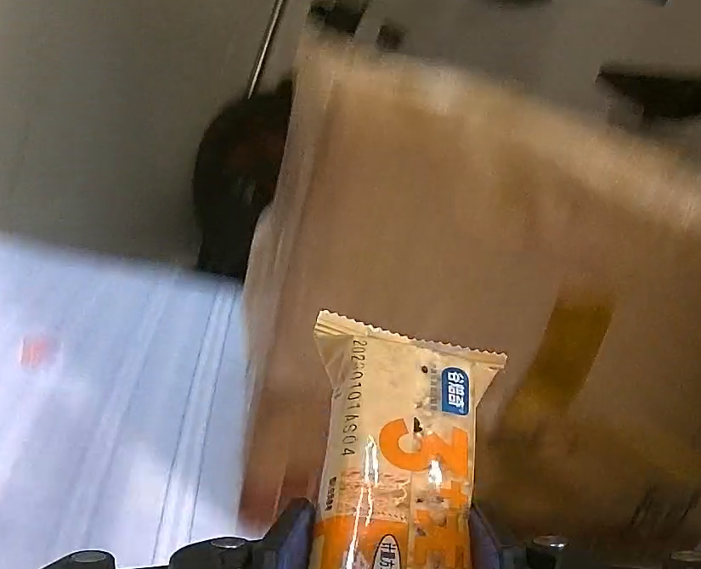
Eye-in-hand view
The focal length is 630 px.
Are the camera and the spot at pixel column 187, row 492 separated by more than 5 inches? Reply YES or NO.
YES
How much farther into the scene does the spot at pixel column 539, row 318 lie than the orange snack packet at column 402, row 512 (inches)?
4.7 inches
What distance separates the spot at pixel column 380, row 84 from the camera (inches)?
8.6 inches
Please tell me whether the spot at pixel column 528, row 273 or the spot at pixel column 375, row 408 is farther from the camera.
The spot at pixel column 528, row 273
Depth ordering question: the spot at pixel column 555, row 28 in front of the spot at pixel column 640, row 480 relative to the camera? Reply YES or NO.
NO
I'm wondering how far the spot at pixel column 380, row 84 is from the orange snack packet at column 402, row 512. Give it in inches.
5.8 inches
